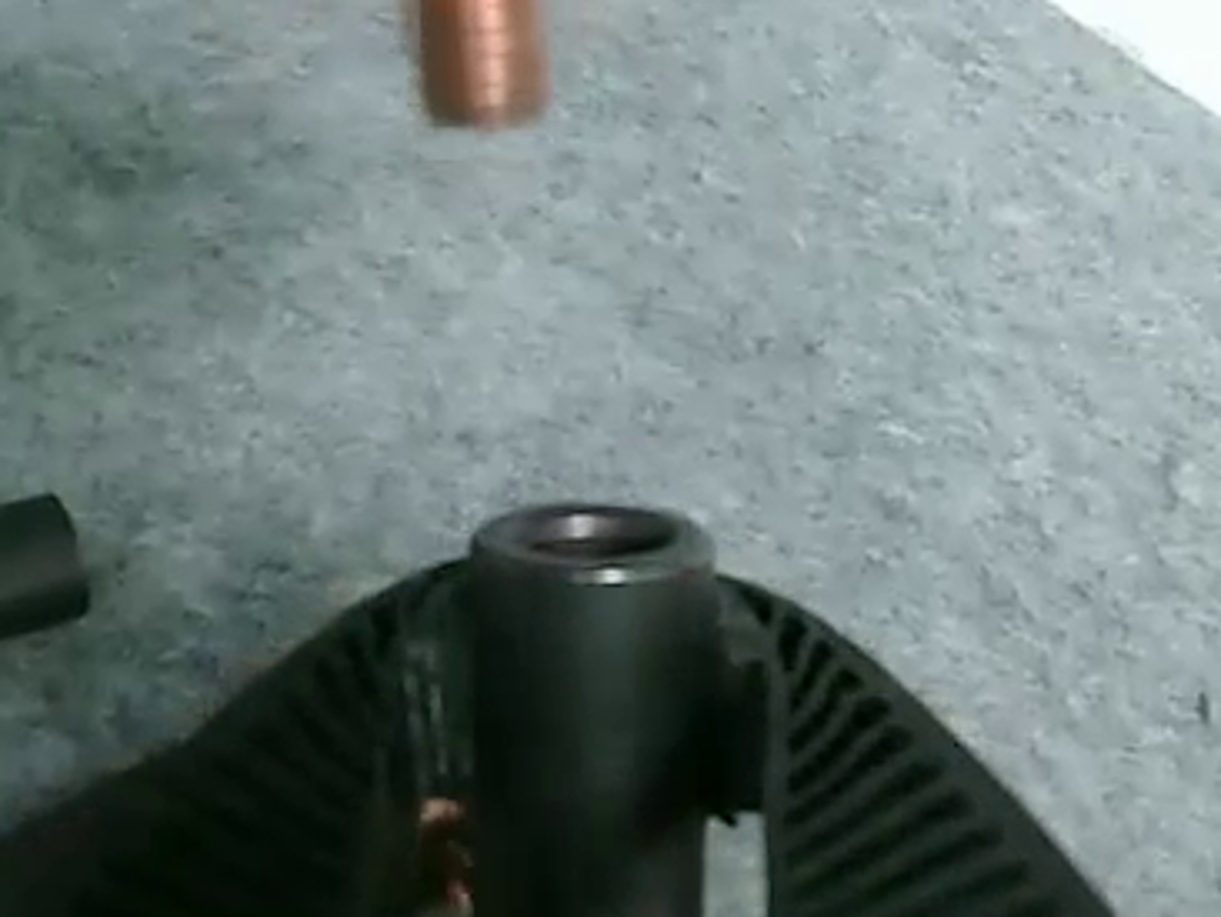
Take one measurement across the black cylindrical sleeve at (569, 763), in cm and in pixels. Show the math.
Physical size: about 1.7 cm
Edge pixels: (480, 764), (703, 762)
Size in pixels = sqrt((703 - 480)^2 + (764 - 762)^2) = 223 px
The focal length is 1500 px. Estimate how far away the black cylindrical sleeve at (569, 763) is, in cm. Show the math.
Distance = focal length * physical size / size in pixels = 1500 * 1.7 / 223 = 11.4 cm
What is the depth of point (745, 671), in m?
0.114
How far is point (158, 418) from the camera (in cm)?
23.1
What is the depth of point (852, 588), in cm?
25.2
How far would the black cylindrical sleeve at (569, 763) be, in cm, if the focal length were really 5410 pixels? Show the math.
Distance = focal length * physical size / size in pixels = 5410 * 1.7 / 223 = 41.2 cm
